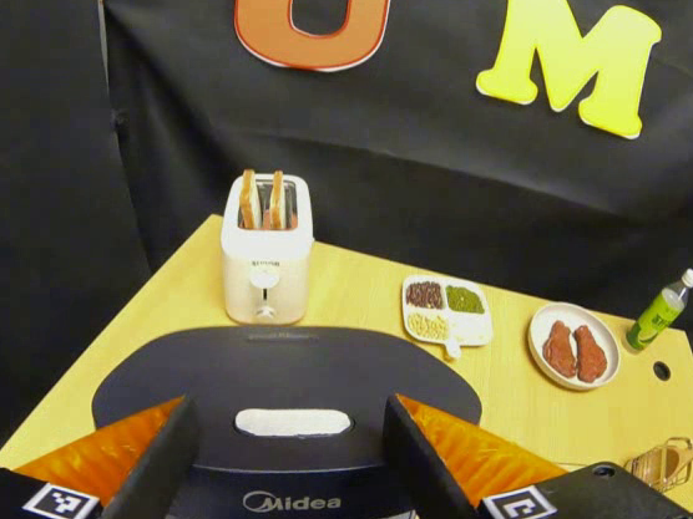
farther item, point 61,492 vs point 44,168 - Point 44,168
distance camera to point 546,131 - 615 mm
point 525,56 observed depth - 540 mm
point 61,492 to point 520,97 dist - 749 mm
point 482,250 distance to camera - 783 mm
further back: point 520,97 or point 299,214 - Point 520,97
